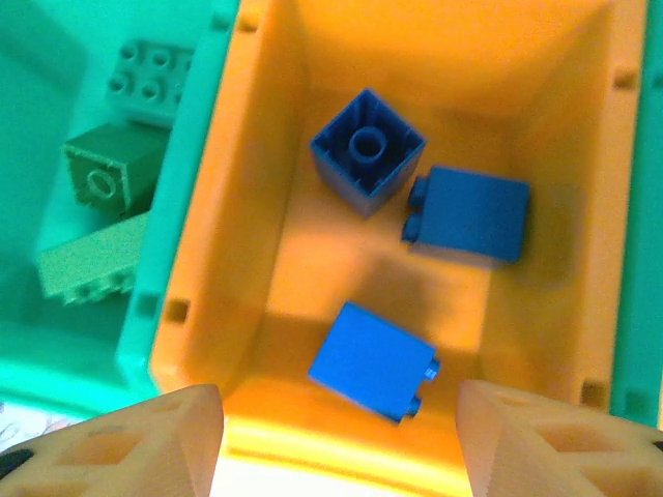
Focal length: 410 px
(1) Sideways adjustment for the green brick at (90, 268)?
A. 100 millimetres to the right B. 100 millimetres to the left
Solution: B. 100 millimetres to the left
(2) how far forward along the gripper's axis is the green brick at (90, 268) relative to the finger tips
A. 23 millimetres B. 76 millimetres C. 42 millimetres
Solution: B. 76 millimetres
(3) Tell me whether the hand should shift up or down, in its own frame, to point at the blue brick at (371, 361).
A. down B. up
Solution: A. down
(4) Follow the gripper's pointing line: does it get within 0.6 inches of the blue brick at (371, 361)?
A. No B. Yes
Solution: A. No
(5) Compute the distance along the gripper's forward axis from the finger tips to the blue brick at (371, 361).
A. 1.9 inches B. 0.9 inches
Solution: A. 1.9 inches
